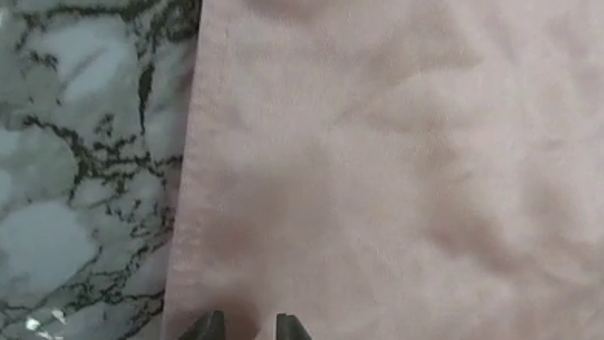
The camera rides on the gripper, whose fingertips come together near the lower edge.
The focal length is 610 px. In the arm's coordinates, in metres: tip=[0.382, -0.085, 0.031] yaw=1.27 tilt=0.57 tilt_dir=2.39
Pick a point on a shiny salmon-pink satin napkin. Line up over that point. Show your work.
Shiny salmon-pink satin napkin: at (475, 121)
Where the gripper would land: (232, 302)
Gap right in the image ≈ 0.067 m
Gap up in the image ≈ 0.046 m
Image right, in the arm's axes = (cos(yaw), sin(yaw)) = (cos(1.27), sin(1.27)) = (0.296, 0.955)
Image up, in the arm's axes = (-sin(yaw), cos(yaw)) = (-0.955, 0.296)
Move = gap right × image right + gap up × image up = 0.067 × (0.296, 0.955) + 0.046 × (-0.955, 0.296) = (-0.024, 0.078) m
Target = tip + move = (0.382, -0.085) + (-0.024, 0.078) = (0.358, -0.007) m
Distance to move = √((-0.024)² + 0.078²) = 0.082 m
Lined up already (within 0.02 m)? 0.082 ≥ 0.02, so no
